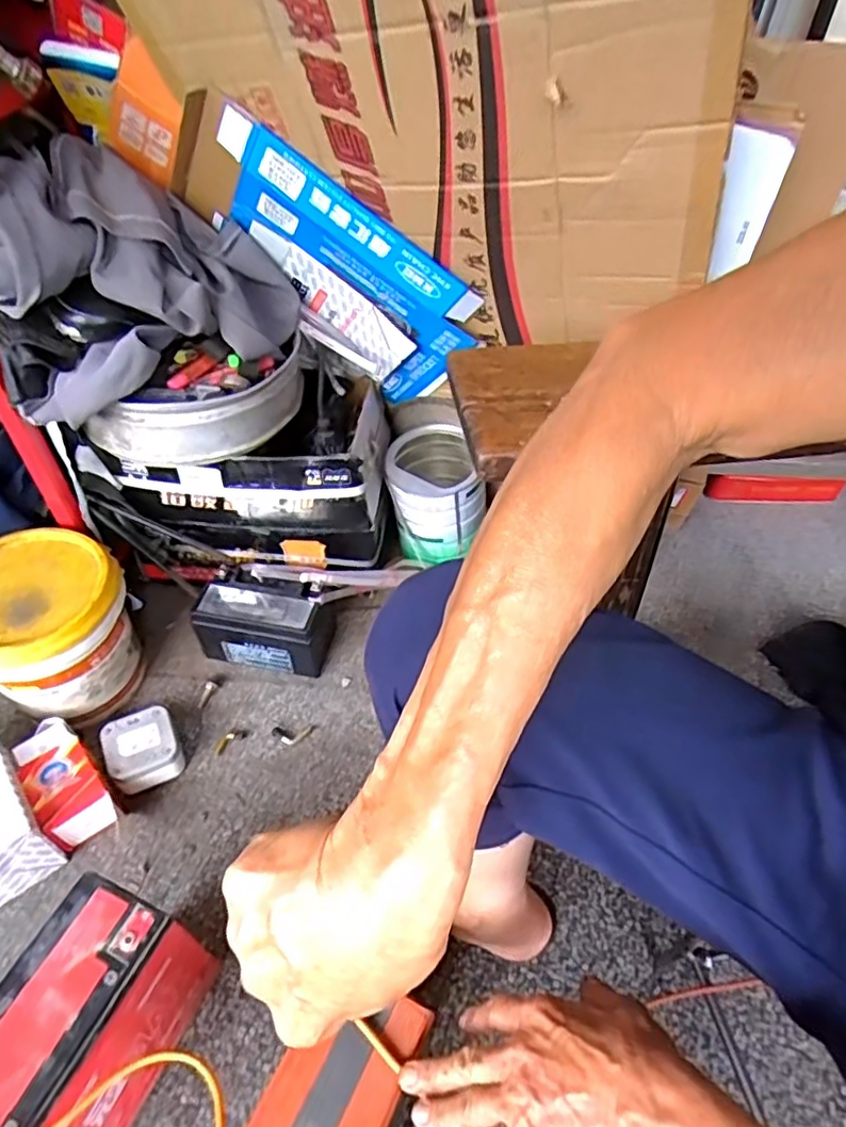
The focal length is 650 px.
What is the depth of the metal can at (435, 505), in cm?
87.7
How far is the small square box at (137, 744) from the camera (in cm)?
70.7
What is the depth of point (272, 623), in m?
0.748
